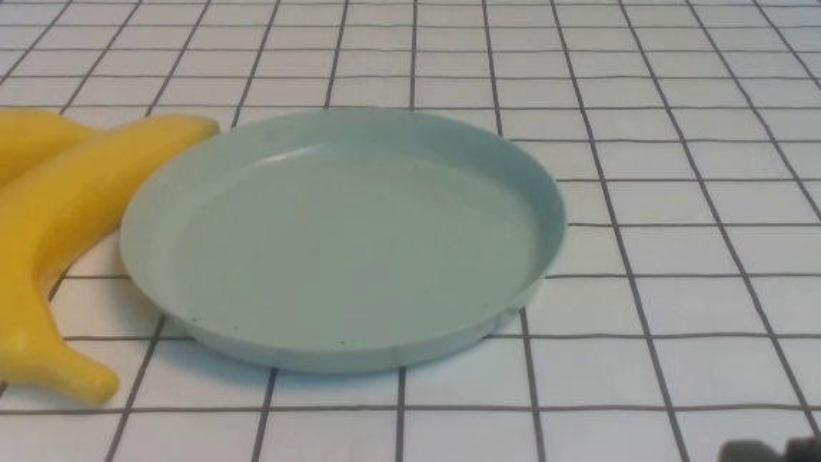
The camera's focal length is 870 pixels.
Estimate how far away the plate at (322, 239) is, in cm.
36.5
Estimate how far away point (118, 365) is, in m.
0.329
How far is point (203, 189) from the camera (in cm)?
40.9
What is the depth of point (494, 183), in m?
0.424
